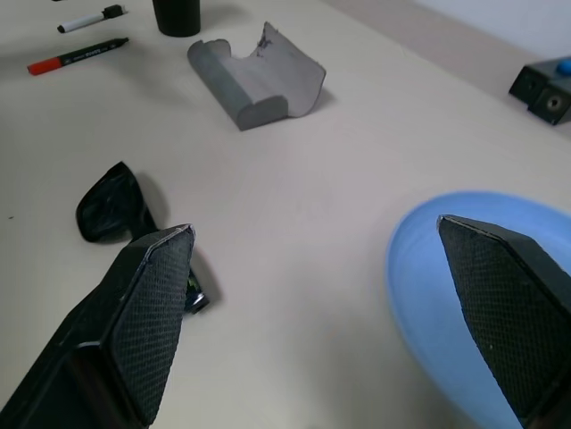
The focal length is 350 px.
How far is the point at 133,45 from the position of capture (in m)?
0.473

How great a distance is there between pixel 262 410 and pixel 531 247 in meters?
0.165

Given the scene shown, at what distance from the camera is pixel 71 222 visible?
0.264m

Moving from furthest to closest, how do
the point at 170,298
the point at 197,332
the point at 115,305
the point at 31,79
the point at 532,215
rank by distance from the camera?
1. the point at 31,79
2. the point at 532,215
3. the point at 197,332
4. the point at 170,298
5. the point at 115,305

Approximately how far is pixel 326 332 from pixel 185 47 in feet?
1.401

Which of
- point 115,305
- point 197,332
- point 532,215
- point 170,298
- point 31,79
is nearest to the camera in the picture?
point 115,305

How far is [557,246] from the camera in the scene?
270 mm

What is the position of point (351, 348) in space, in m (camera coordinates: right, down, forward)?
(0.042, 0.081, 0.212)

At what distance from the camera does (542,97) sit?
16.42 inches

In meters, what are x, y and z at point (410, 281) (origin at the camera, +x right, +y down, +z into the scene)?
(0.085, 0.045, 0.231)

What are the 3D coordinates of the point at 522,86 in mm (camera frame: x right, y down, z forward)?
(300, -159, 435)

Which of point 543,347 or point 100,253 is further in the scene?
point 100,253

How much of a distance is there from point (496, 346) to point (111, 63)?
49.0 cm

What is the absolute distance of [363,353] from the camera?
0.211 m

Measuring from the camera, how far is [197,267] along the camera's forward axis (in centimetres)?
24.4

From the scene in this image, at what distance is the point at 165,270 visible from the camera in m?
0.079

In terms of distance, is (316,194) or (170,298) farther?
(316,194)

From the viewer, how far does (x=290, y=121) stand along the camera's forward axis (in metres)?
0.373

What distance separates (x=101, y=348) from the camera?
5.5 cm

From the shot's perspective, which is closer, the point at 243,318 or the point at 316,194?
the point at 243,318

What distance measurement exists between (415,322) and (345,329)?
0.042 m

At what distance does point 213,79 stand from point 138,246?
1.133ft

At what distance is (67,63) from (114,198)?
27.0cm
